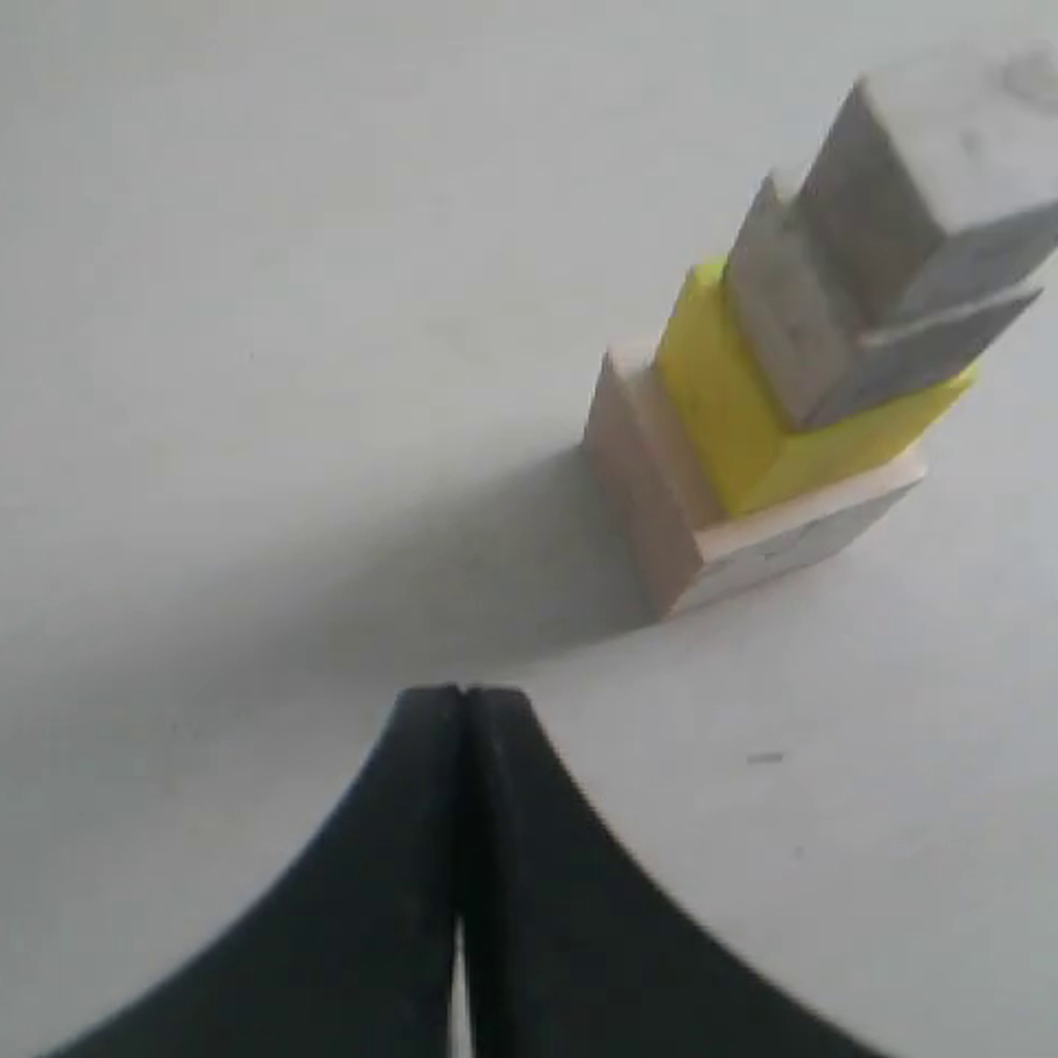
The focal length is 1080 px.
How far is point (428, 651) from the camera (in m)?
0.418
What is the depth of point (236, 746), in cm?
40.5
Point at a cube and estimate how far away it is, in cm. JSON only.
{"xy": [962, 164], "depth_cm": 21.8}
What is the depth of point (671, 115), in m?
0.500
